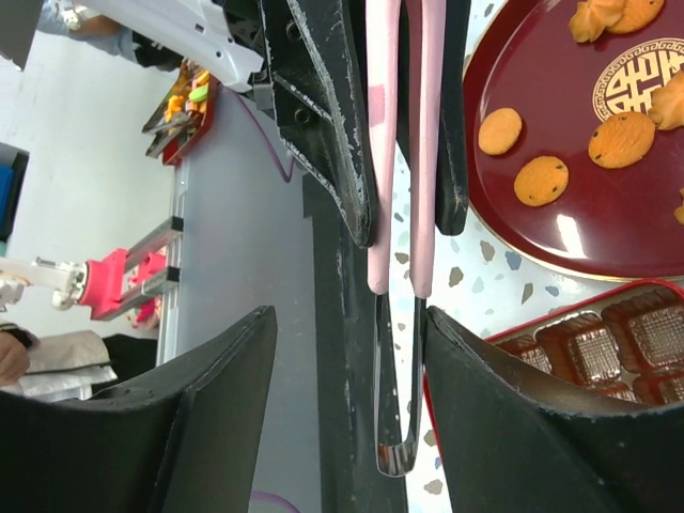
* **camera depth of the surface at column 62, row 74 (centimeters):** 202.9
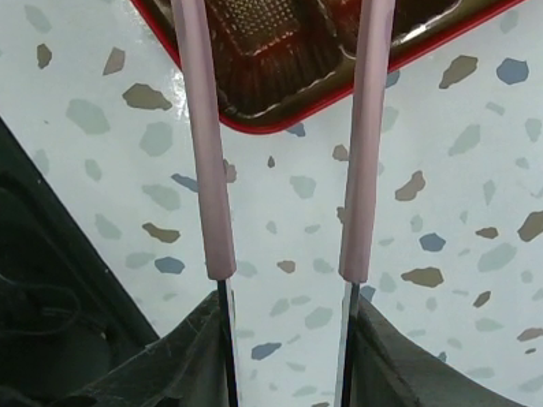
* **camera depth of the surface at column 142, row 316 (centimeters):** 31.3
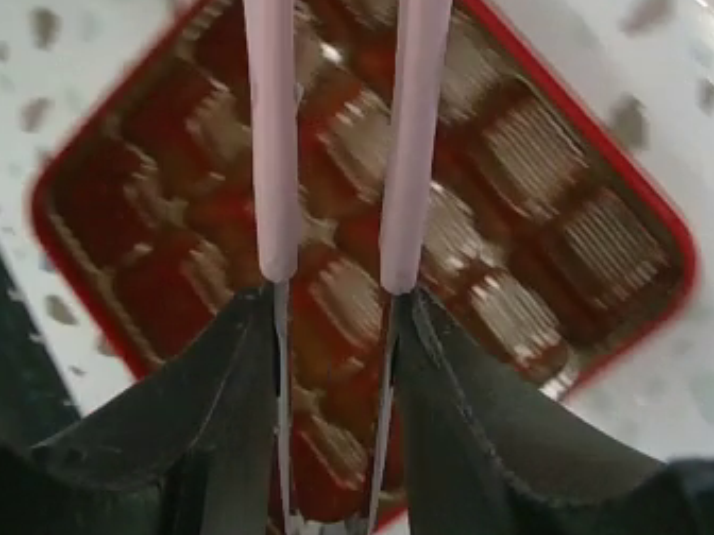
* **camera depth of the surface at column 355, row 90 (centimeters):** 31.5
